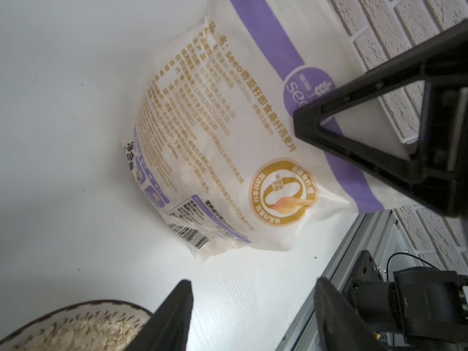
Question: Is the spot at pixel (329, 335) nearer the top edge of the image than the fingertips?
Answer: No.

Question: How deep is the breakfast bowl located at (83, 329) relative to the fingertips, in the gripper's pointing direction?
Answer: Around 0.4 inches to go.

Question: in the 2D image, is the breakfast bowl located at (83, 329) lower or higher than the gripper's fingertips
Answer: The breakfast bowl located at (83, 329) is lower in the 2D image.

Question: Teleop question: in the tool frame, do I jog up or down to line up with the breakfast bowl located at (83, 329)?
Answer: Move down.

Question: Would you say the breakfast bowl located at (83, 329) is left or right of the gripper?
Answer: Left, I think.

